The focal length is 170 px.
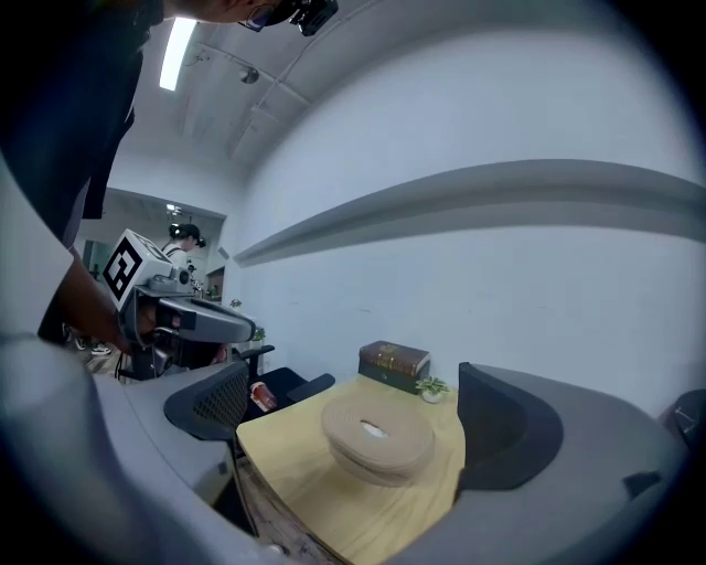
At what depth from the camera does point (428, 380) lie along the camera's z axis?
17.85 inches

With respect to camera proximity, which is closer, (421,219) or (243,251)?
(421,219)

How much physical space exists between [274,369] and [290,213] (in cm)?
128.4

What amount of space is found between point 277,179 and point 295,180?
42.0 cm

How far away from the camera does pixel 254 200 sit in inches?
67.23

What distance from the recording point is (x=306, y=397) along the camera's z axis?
56.8 centimetres

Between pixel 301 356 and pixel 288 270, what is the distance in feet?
2.13

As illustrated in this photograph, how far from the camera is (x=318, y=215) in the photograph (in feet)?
2.86

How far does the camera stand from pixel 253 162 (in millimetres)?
2173

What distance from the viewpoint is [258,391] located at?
0.71 metres

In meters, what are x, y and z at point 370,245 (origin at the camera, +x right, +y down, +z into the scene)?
(0.083, -0.183, 0.805)

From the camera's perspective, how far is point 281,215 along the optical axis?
1137 millimetres

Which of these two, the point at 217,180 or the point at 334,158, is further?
the point at 217,180

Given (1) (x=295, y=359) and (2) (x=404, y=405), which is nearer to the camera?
(2) (x=404, y=405)

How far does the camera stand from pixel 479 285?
50.0cm

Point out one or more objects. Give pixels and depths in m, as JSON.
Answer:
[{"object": "round container", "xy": [375, 437], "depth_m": 0.229}]

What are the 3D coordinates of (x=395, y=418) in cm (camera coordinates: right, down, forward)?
(8.3, 26.8, 27.0)

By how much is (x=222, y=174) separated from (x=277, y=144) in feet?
3.43
